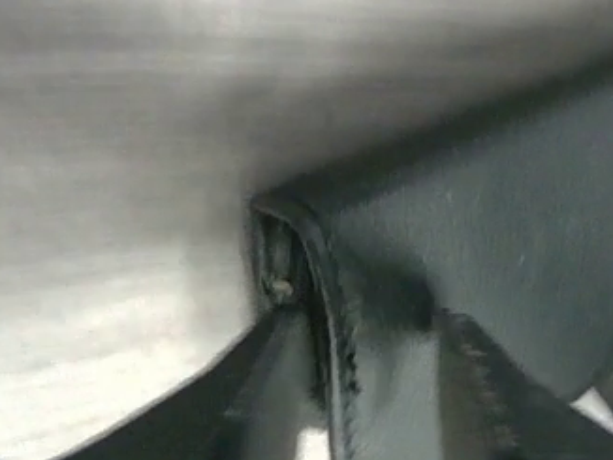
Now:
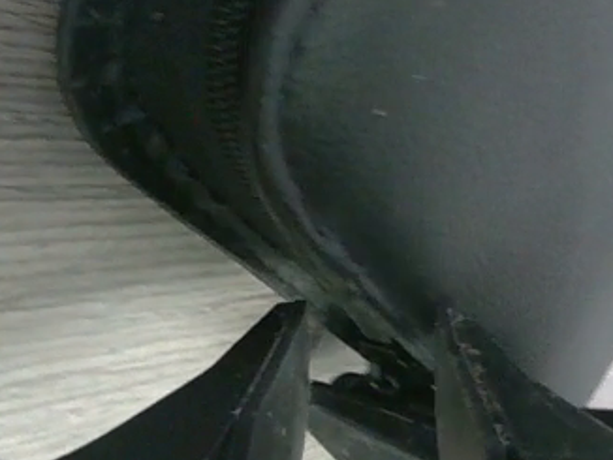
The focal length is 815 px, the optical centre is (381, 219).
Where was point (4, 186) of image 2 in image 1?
[12, 276]
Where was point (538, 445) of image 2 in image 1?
on the gripper
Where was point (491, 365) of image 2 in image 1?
on the gripper
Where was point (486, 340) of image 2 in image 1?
on the gripper
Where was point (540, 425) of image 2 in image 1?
on the gripper
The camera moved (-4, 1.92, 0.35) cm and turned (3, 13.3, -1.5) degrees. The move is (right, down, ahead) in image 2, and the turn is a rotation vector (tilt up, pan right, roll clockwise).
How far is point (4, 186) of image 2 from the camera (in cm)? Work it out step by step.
Same point in image 1: (12, 276)
Lens distortion: small
Without the rotation = (12, 276) rotated by (-3, -13.3, 1.5) degrees = (-253, 317)
Disparity in x = -253 − 4 = -257 px
Pixels from centre = -253 − 381 = -634 px
Depth = (focal length × move right − pixels from centre × move ahead) ÷ disparity = (815 × (-4) − (-634) × 0.35) ÷ (-257) = (-3260 − (-221.9)) ÷ (-257) = -3038.1 ÷ (-257) = 11.8 cm
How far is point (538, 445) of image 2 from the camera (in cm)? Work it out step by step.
Same point in image 1: it moves with the camera, so can't triangulate
Estimated depth ≈ 8.0 cm
